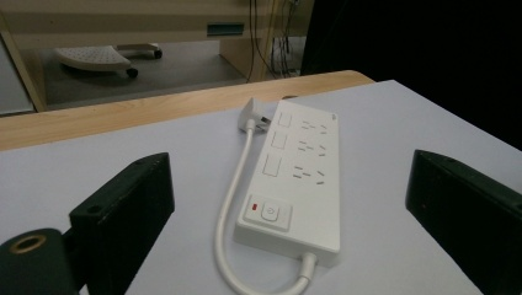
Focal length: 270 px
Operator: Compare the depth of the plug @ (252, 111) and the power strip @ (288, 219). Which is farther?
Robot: The plug.
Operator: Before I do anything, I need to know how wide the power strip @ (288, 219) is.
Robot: Approximately 8.2 cm.
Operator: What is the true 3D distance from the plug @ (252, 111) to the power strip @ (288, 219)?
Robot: Approximately 15.1 cm.
